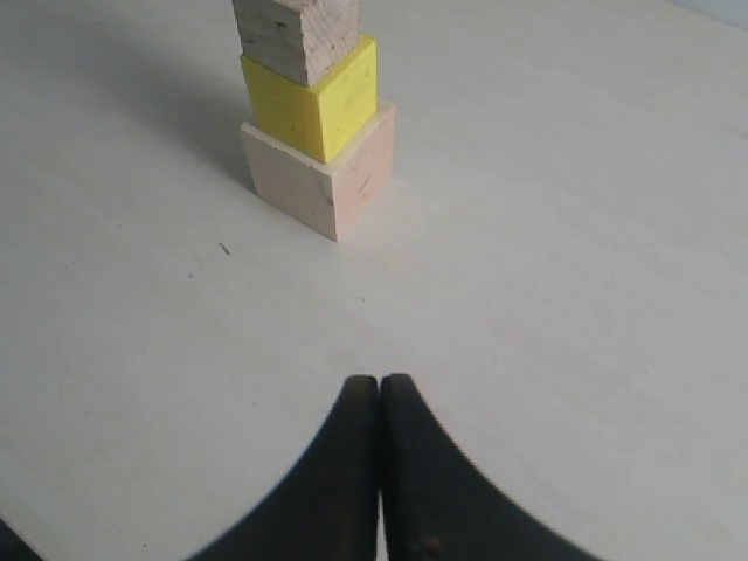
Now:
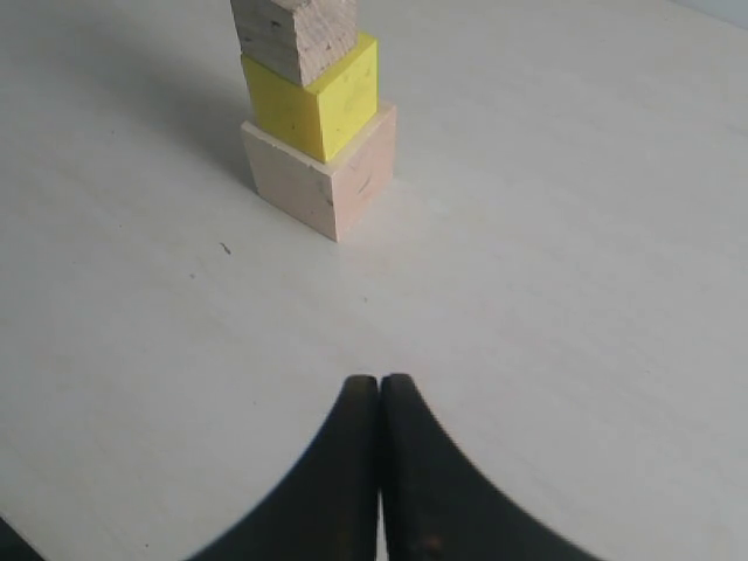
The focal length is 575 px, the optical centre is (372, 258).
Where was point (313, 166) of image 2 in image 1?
[313, 166]
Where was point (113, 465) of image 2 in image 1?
[112, 466]
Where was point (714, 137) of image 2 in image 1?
[712, 138]
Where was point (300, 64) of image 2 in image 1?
[307, 64]
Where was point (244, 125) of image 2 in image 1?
[243, 126]
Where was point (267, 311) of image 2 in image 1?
[266, 311]
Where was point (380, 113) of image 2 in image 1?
[379, 113]
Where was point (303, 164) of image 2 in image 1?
[303, 164]
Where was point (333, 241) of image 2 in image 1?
[333, 241]
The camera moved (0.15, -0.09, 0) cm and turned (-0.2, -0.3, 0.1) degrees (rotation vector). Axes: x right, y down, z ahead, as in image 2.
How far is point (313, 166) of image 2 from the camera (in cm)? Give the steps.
Same point in image 1: (313, 166)
Lens distortion: small
Corrected for the turn = (313, 166) rotated by (0.2, 0.3, -0.1) degrees = (316, 164)
Parallax in x = 316 − 313 = 3 px, too small to triangulate
Estimated depth ≈ 38.0 cm
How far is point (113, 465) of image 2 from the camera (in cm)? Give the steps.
Same point in image 1: (112, 466)
Lens distortion: small
Corrected for the turn = (112, 466) rotated by (0.2, 0.3, -0.1) degrees = (116, 464)
Parallax in x = 116 − 113 = 3 px, too small to triangulate
Estimated depth ≈ 36.0 cm
